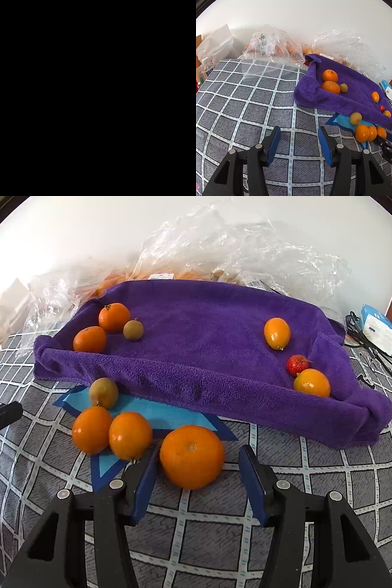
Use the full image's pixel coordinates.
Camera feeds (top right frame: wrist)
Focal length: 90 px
Estimate the camera's range to the towel at pixel (353, 84). Roughly is fine.
275 millimetres
Under 20 millimetres from the camera, the spot at pixel (347, 155)?
nope
Is the spot at pixel (311, 175) farther from the camera than the spot at pixel (264, 95)?
nope
Distance from camera: which is greater, the spot at pixel (307, 80) or the spot at pixel (319, 28)?
the spot at pixel (319, 28)
